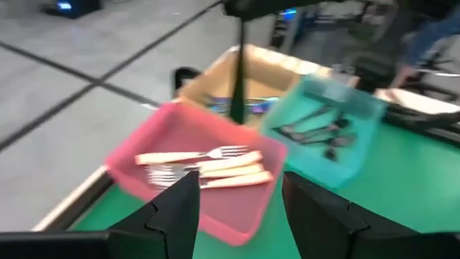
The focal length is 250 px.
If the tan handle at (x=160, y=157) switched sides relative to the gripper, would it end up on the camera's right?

yes

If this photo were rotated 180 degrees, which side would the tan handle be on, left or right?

right

